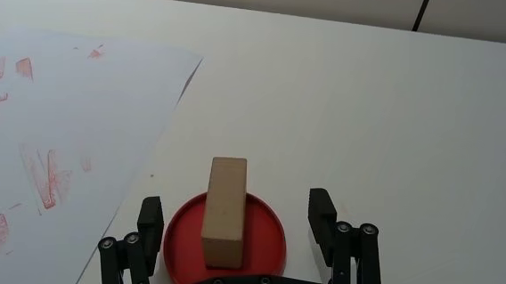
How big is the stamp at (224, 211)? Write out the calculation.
Actual size ≈ 5.3 cm
Endpoints: (221, 268), (227, 157)
Apparent size = √((227 - 221)² + (268 - 157)²) = 111 px
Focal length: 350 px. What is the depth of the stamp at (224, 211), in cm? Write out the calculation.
Distance from the camera = focal length · actual size / apparent size = 350 · 5.3 / 111 = 16.7 cm
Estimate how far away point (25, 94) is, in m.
0.285
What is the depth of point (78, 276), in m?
0.189
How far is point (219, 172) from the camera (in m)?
0.175
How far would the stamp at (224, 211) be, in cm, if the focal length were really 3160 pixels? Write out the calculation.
Distance from the camera = focal length · actual size / apparent size = 3160 · 5.3 / 111 = 150.9 cm
